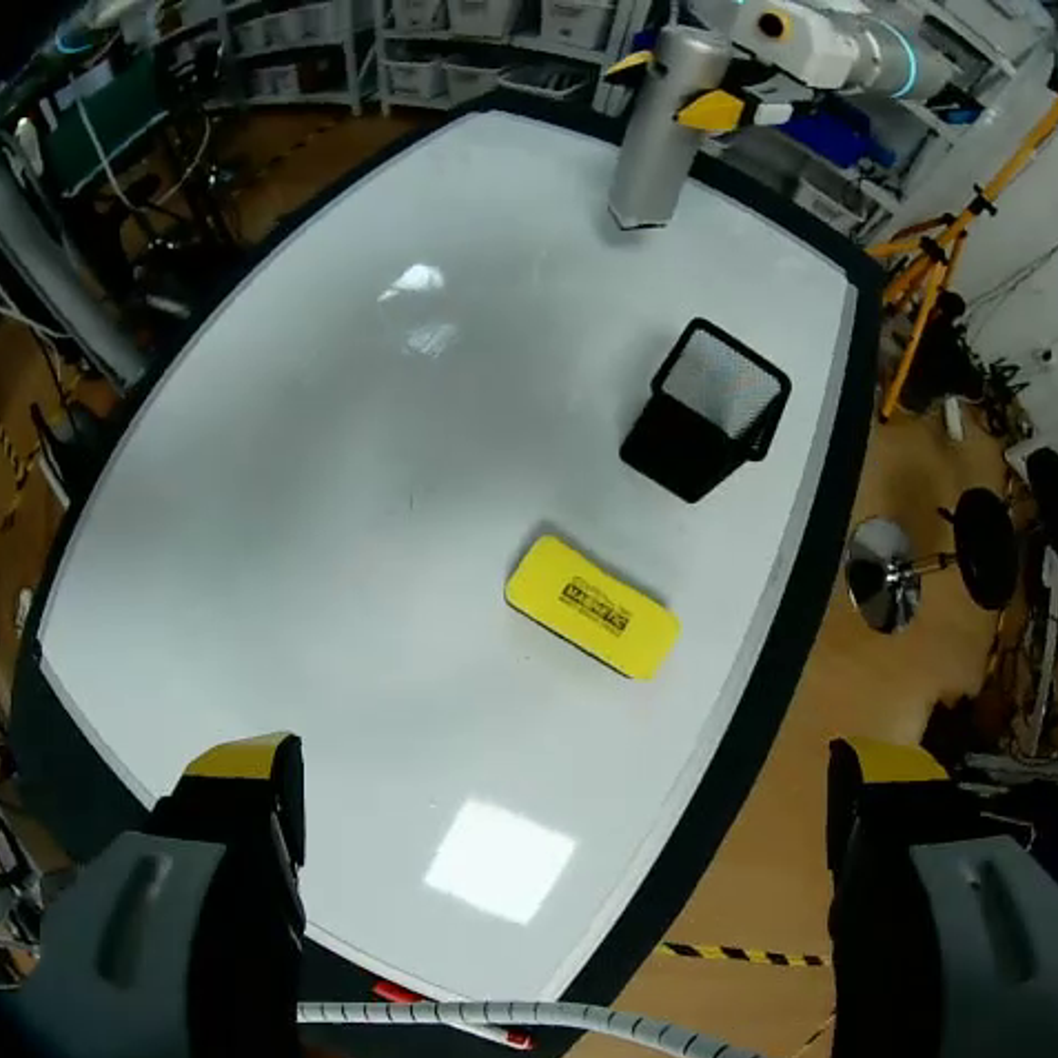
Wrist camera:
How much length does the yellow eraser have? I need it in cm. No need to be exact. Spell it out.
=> eleven centimetres
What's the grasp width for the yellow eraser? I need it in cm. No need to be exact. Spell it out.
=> five centimetres
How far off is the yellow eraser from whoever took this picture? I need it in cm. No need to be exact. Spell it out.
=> twenty-nine centimetres
